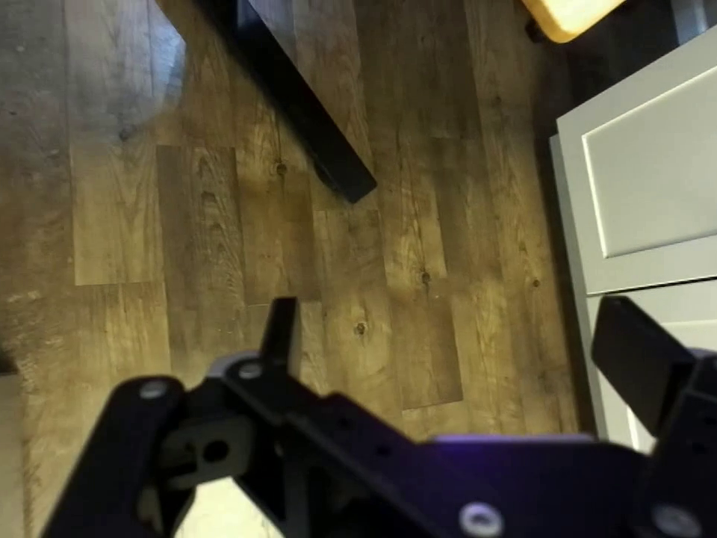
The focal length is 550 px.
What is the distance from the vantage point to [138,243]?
103.0 centimetres

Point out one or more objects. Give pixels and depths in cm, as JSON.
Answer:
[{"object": "black beam", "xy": [309, 112], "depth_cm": 110.3}]

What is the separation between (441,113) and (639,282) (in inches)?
23.04

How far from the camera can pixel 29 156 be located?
0.982 meters

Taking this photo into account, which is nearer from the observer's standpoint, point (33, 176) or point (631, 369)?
point (631, 369)

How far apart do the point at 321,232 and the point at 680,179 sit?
69.7 centimetres

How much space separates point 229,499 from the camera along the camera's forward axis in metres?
1.030

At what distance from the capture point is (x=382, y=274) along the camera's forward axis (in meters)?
1.207

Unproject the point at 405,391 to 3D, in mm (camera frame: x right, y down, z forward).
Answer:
(101, 265, 1187)

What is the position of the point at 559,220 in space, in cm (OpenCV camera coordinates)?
(51.4, -12.6, 141.7)

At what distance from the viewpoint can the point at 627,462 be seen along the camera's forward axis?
9.2cm

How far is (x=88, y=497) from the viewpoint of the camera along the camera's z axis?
0.264 feet

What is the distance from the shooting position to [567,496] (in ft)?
0.278

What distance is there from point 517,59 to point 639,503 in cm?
154.0

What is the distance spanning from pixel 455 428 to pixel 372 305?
33.2 centimetres

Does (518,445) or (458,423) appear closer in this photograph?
(518,445)

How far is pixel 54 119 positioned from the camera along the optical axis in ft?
3.301

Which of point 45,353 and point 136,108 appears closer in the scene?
point 45,353
